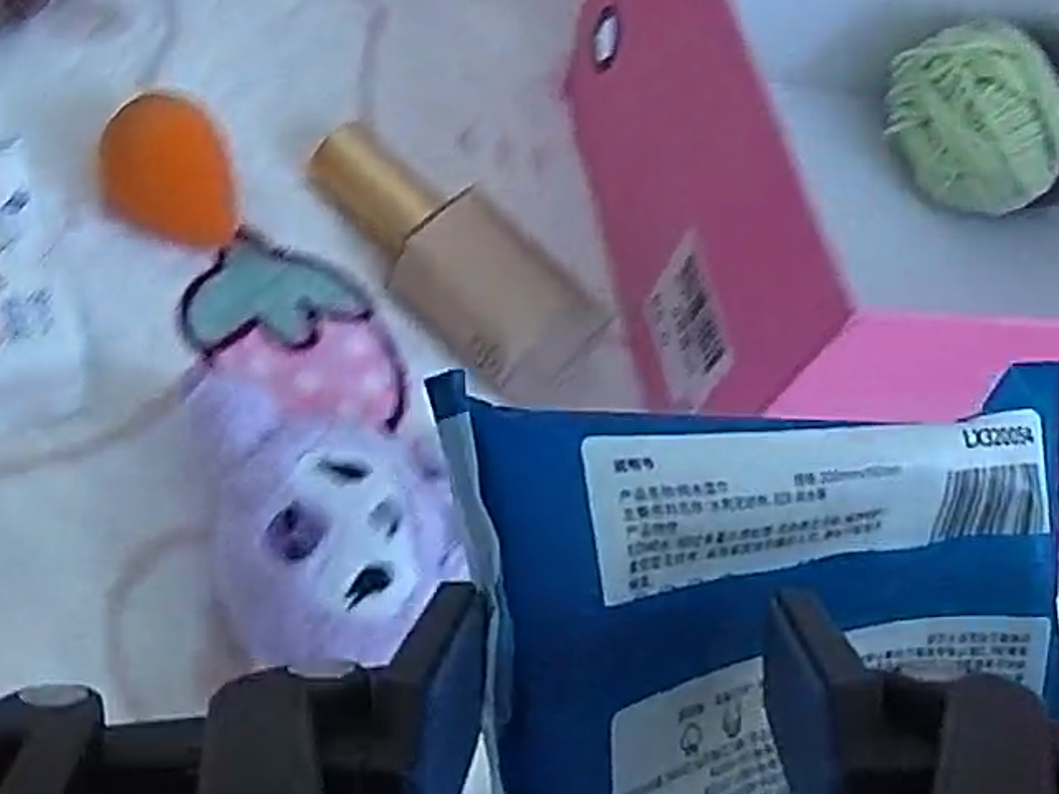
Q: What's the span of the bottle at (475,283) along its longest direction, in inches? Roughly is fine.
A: That's around 4 inches.
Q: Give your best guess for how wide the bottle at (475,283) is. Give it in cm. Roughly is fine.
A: The bottle at (475,283): about 4 centimeters.
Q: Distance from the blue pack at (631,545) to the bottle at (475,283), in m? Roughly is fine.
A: It's about 0.23 meters.
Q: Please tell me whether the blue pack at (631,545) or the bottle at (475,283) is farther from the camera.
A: The bottle is the farther one.
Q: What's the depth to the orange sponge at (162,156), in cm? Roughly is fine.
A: Somewhere near 35 centimeters.
